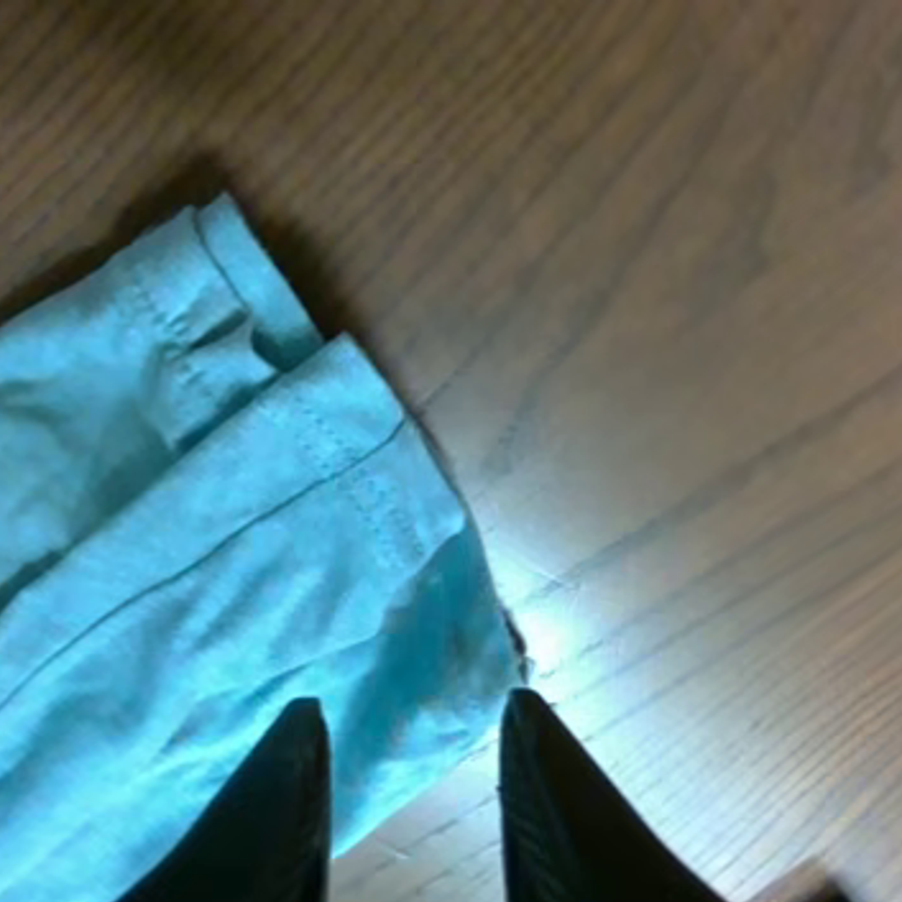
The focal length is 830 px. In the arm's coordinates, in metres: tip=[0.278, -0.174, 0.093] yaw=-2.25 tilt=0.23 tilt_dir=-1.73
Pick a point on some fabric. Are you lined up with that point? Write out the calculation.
Fabric: at (141, 540)
Where the gripper would land: (325, 481)
Error right in the picture: about -0.041 m
Error up in the picture: about -0.011 m
Picture right, in the arm's axes = (cos(yaw), sin(yaw)) = (cos(-2.25), sin(-2.25)) = (-0.628, -0.778)
Picture up, in the arm's axes = (-sin(yaw), cos(yaw)) = (0.778, -0.628)
Move = error right * picture right + error up * picture up = -0.041 * (-0.628, -0.778) + (-0.011) * (0.778, -0.628) = (0.017, 0.039) m
Target = tip + move = (0.278, -0.174) + (0.017, 0.039) = (0.295, -0.135) m
Distance to move = sqrt(0.017^2 + 0.039^2) = 0.043 m
Lined up (within 0.02 m)? 0.043 >= 0.02, so no
